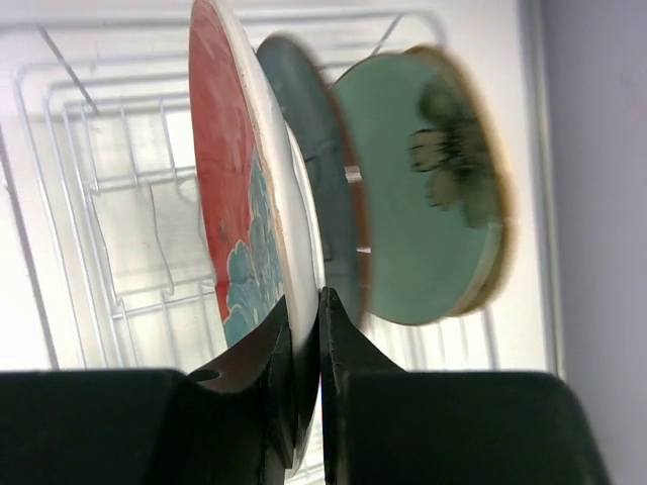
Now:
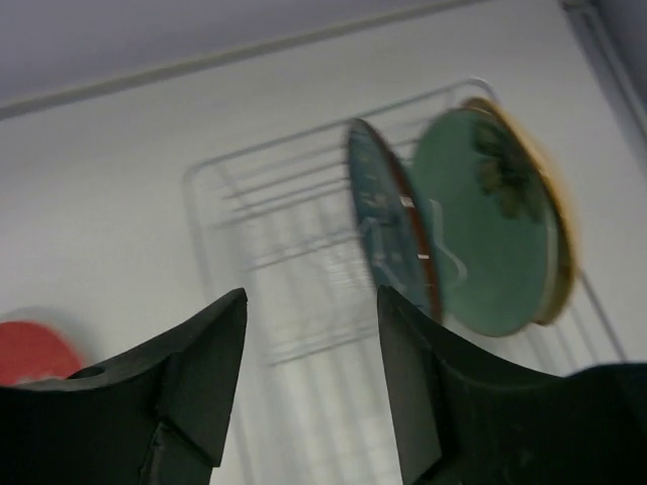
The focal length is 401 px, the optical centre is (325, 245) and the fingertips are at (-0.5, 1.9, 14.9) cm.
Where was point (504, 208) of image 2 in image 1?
[436, 194]
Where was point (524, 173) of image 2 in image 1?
[475, 165]
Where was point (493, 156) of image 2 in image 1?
[440, 129]
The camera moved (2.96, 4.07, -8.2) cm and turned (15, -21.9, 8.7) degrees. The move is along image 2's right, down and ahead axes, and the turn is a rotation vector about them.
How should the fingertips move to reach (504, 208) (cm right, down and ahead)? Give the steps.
Match in image 1: (436, 194)
Lens distortion: small
With the camera's turn undone = (436, 194) rotated by (-15, 21.9, -8.7) degrees = (627, 268)
Shift in x = 627 − 504 = 123 px
Pixels from centre = 627 − 325 = 302 px
Depth = (focal length × move right − pixels from centre × move ahead) ÷ shift = (401 × 2.96 − 302 × (-8.2)) ÷ 123 = (1186.96 − (-2476.4)) ÷ 123 = 3663.36 ÷ 123 = 29.8 cm
Right of the camera = (x − centre x) × depth ÷ focal length = (504 − 325) × 29.8 ÷ 401 = 13.3 cm
Down from the camera = (y − centre y) × depth ÷ focal length = (208 − 245) × 29.8 ÷ 401 = -2.7 cm
From the fingertips = (right, down, depth) − fingertips = (13.3, -2.7, 29.8) − (-0.5, 1.9, 14.9) = (13.8, -4.6, 14.9) cm
Between the fingers? no
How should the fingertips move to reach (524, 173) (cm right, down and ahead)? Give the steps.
Match in image 1: (475, 165)
Lens distortion: small
With the camera's turn undone = (475, 165) rotated by (-15, 21.9, -8.7) degrees = (672, 225)
Shift in x = 672 − 524 = 148 px
Pixels from centre = 672 − 325 = 347 px
Depth = (focal length × move right − pixels from centre × move ahead) ÷ shift = (401 × 2.96 − 347 × (-8.2)) ÷ 148 = (1186.96 − (-2845.4)) ÷ 148 = 4032.36 ÷ 148 = 27.2 cm
Right of the camera ≈ 13.6 cm
Down from the camera ≈ -5.0 cm
From the fingertips = (right, down, depth) − fingertips = (13.6, -5.0, 27.2) − (-0.5, 1.9, 14.9) = (14.1, -6.9, 12.3) cm
Between the fingers? no
